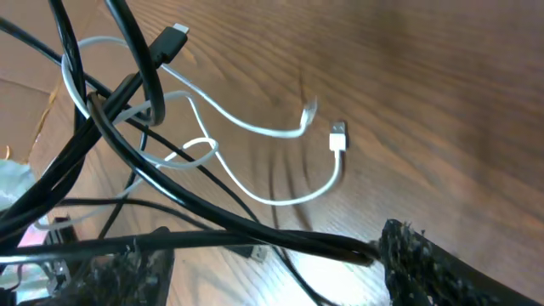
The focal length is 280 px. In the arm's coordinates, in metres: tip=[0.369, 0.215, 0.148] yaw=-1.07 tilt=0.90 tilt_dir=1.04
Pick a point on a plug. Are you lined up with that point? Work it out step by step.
Plug: at (337, 137)
Going straight down, the gripper lands at: (371, 247)
Offset right in the image ≈ -0.023 m
Offset up in the image ≈ 0.095 m
Image right, in the arm's axes = (cos(yaw), sin(yaw)) = (cos(-1.07), sin(-1.07)) = (0.480, -0.877)
Image up, in the arm's axes = (-sin(yaw), cos(yaw)) = (0.877, 0.480)
Move = offset right × image right + offset up × image up = -0.023 × (0.480, -0.877) + 0.095 × (0.877, 0.480) = (0.072, 0.066) m
Goal = tip + move = (0.369, 0.215) + (0.072, 0.066) = (0.441, 0.281) m
Length of the move = √(0.072² + 0.066²) = 0.098 m
Lined up (within 0.02 m)? 0.098 ≥ 0.02, so no
